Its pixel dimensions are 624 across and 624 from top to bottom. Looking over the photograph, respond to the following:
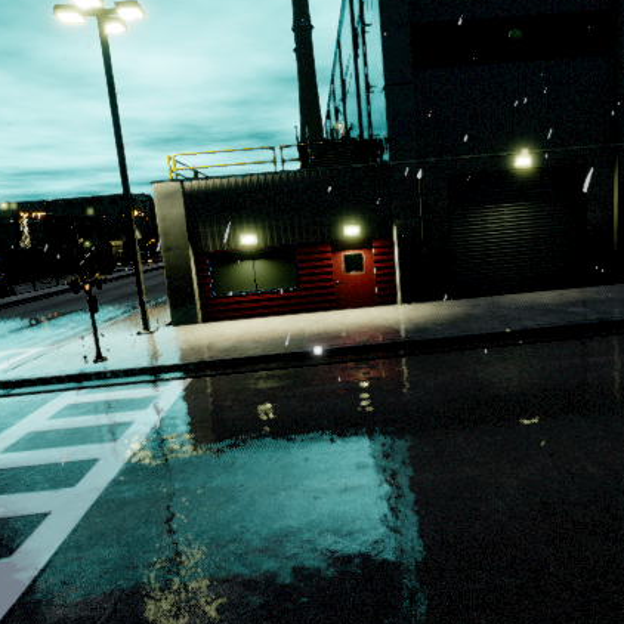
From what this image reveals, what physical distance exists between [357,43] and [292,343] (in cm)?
1742

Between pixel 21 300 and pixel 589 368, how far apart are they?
1357 inches

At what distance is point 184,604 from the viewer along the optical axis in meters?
4.30

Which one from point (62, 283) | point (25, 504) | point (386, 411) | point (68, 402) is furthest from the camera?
point (62, 283)

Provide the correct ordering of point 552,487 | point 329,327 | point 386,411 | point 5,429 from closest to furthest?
1. point 552,487
2. point 386,411
3. point 5,429
4. point 329,327

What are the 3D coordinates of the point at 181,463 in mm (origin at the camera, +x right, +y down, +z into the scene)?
(-1844, 2160, 6978)

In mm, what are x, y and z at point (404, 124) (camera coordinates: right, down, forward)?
(3166, -6324, 15602)

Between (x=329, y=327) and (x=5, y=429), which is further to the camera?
(x=329, y=327)

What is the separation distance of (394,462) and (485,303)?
407 inches

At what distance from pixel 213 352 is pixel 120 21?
11150mm

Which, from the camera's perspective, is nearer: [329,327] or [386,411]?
[386,411]

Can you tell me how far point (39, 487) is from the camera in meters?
6.77

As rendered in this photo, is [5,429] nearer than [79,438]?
No

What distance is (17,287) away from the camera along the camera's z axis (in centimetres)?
4939

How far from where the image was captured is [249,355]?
11563 mm

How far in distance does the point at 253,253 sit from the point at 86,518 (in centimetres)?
1173

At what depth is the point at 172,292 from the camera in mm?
16549

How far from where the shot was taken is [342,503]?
18.1ft

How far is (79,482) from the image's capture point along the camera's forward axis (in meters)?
6.76

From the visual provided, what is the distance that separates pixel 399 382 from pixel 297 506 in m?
4.37

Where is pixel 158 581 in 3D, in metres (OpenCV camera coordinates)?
(-1.41, 2.52, 4.62)

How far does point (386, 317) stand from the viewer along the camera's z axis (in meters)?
14.7

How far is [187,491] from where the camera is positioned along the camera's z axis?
20.3 feet
